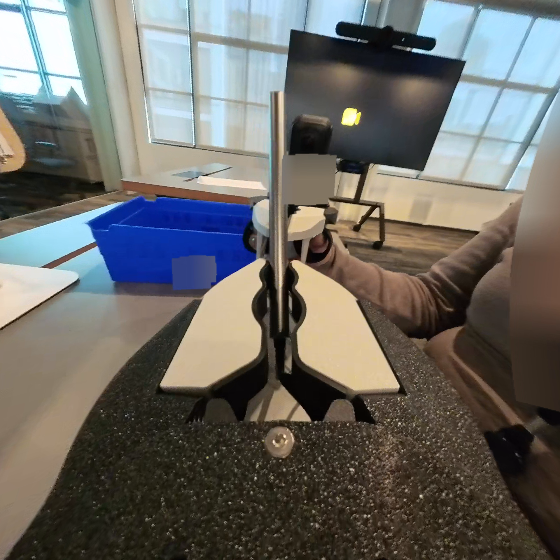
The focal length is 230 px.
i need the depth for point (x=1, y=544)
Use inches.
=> ~5.5 in
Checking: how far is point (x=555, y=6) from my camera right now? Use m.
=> ~2.801 m
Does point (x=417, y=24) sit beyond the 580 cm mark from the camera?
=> no
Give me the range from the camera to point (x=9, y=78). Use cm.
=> ~327.7 cm
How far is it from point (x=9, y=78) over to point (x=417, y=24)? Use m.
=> ~5.501 m
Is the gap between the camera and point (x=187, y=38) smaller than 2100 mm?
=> no
